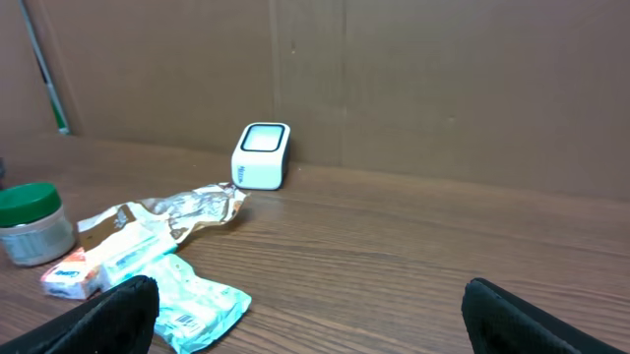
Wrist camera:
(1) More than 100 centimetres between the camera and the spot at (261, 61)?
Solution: No
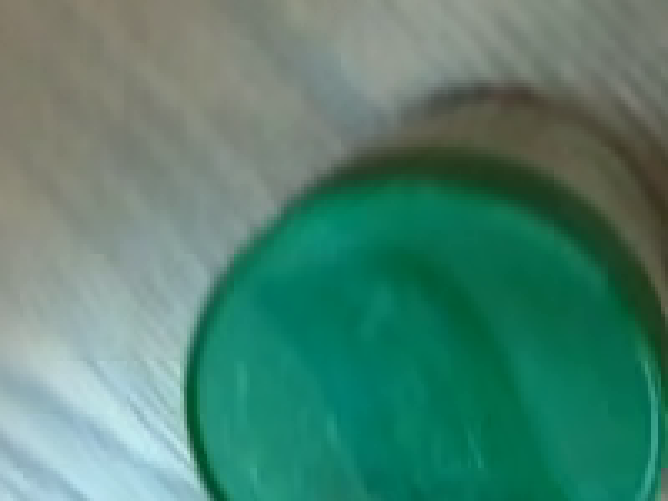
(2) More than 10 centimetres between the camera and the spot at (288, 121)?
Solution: Yes
